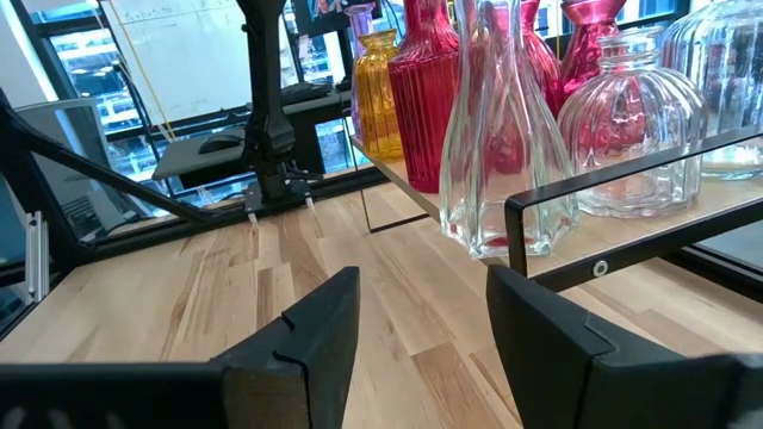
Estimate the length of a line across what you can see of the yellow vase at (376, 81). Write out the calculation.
Actual size ≈ 11.1 cm
Edge pixels: (374, 33), (381, 159)
Apparent size = √((381 - 374)² + (159 - 33)²) = 126 px
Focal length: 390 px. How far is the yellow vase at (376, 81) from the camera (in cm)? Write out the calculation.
Depth = focal length · actual size / apparent size = 390 · 11.1 / 126 = 34.4 cm
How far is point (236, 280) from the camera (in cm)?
51.8
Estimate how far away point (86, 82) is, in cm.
294.1
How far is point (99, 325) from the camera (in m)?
0.47
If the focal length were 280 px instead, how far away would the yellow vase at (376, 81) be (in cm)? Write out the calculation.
Depth = focal length · actual size / apparent size = 280 · 11.1 / 126 = 24.7 cm
